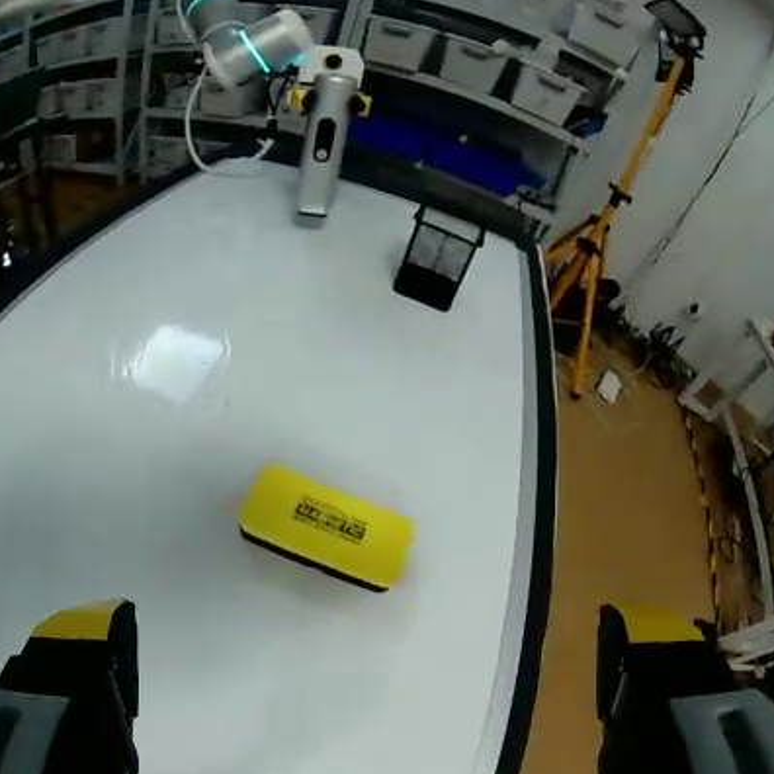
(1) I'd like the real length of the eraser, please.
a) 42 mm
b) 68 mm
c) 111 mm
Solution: c) 111 mm
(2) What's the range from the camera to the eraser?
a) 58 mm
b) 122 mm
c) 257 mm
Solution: c) 257 mm
